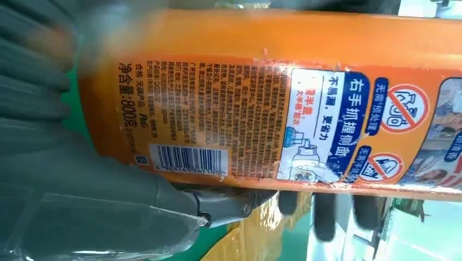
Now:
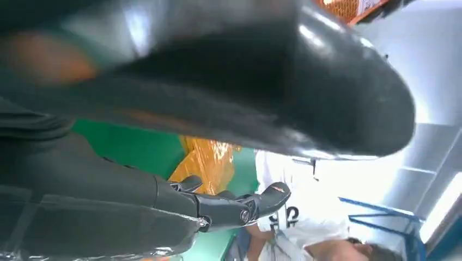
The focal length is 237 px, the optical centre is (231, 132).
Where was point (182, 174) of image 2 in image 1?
[217, 255]
